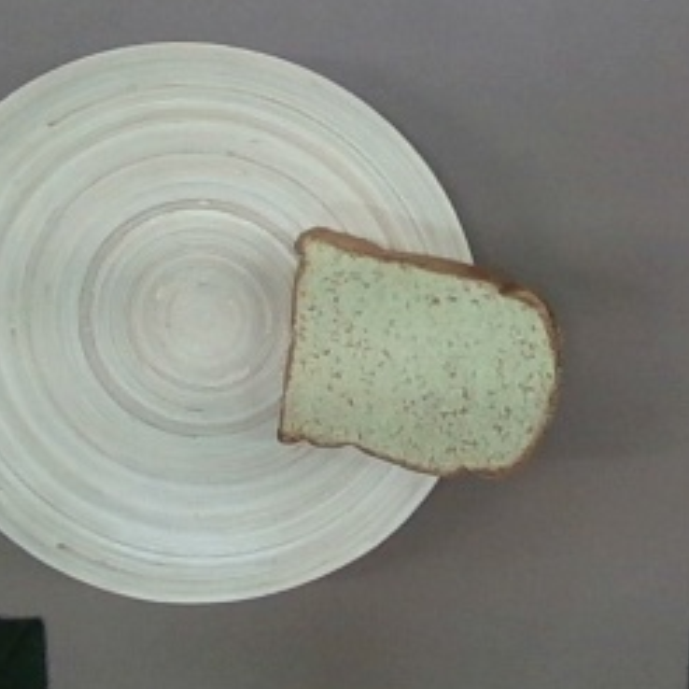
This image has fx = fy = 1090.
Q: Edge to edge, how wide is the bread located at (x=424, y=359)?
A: About 5.5 in across.
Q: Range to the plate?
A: Looks like 22.6 in.
